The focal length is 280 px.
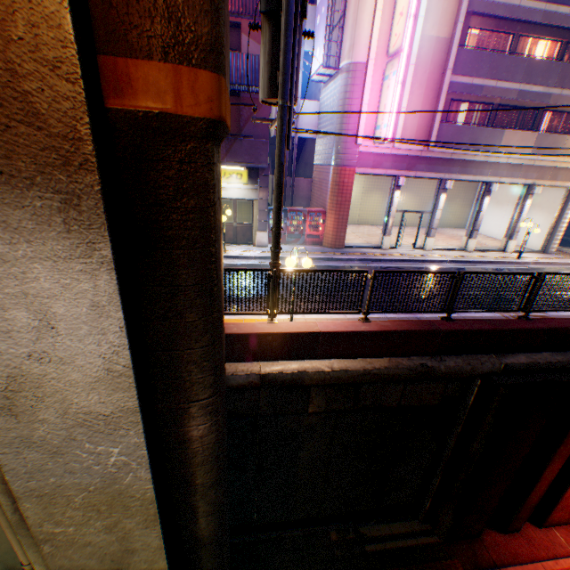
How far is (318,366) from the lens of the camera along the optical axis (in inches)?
257

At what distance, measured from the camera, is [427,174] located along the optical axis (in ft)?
52.2

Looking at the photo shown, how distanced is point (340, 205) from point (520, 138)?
10424mm

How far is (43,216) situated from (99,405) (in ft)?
6.32

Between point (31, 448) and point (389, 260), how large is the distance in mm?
15656

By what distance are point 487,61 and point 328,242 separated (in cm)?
1156

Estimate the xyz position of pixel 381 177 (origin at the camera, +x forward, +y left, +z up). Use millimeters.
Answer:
(23016, -7804, 8667)

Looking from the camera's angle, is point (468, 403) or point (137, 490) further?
point (468, 403)

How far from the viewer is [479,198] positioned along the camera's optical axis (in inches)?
677

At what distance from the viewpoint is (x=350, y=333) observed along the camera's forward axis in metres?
6.57

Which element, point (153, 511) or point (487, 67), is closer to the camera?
point (153, 511)

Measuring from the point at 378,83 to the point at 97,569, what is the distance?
18.4 m

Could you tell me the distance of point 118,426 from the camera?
3.09m

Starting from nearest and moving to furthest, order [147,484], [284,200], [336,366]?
1. [147,484]
2. [336,366]
3. [284,200]

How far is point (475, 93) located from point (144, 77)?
18.1m

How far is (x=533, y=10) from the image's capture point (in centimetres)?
1334

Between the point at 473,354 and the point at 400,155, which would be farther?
the point at 400,155

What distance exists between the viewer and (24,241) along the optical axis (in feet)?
7.35

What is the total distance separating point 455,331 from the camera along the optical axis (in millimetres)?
6969

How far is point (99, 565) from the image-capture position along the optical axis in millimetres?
4012

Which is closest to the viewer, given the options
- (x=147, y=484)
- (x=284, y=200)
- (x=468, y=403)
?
(x=147, y=484)

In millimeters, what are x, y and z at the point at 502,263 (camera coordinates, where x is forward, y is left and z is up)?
(16875, -12894, 1292)

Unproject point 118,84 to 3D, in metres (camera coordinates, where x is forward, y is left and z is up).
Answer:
(2.19, 1.27, 1.54)
